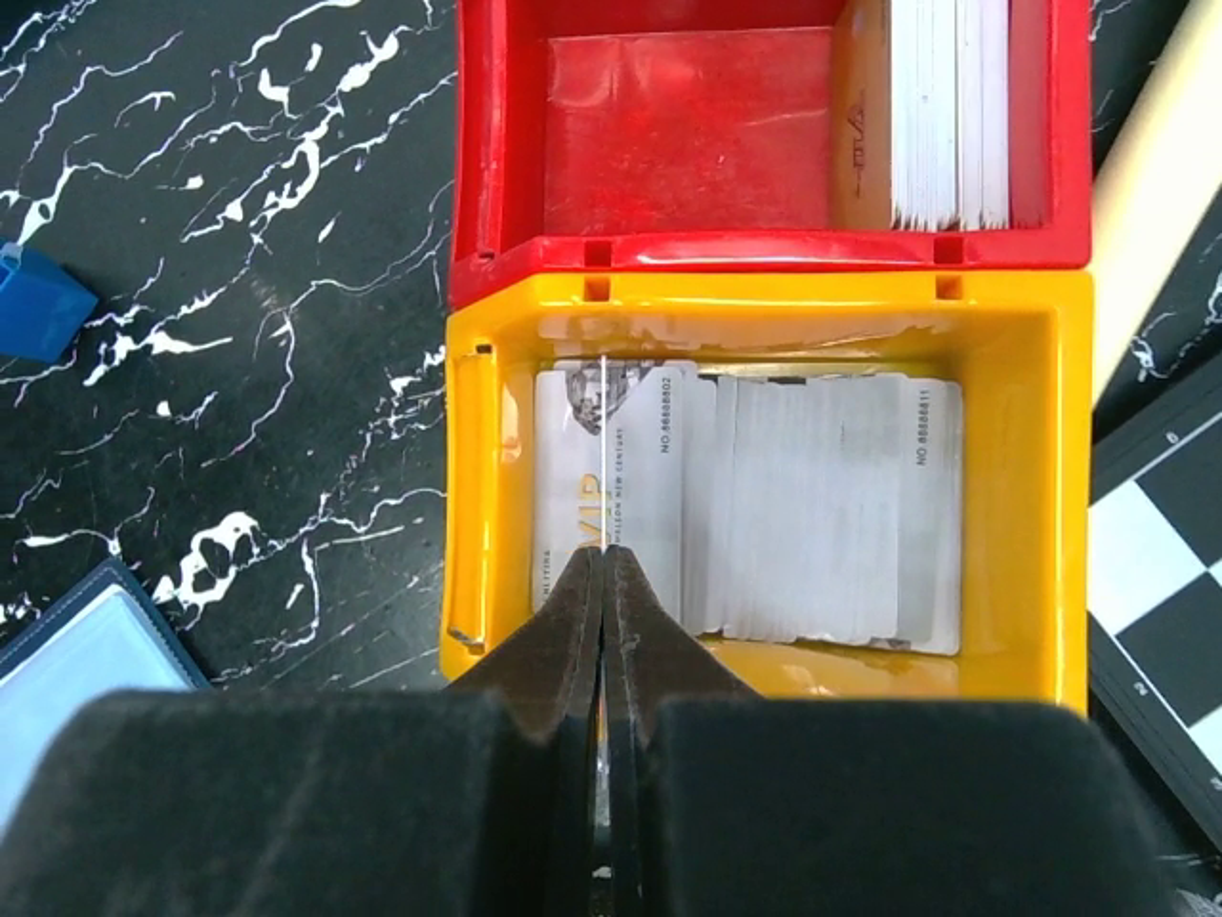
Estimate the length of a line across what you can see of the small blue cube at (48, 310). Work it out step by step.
Real size ≈ 3.9 cm
Endpoints: (48, 258), (48, 362)
Apparent size = 362 - 258 = 104 px
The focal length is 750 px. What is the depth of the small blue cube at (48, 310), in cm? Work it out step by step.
Depth = focal length · real size / apparent size = 750 · 3.9 / 104 = 28.1 cm
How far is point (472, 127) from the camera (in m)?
0.24
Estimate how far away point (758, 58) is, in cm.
27.0
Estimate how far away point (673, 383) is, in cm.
24.9
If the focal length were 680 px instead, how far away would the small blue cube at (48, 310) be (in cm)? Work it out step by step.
Depth = focal length · real size / apparent size = 680 · 3.9 / 104 = 25.5 cm
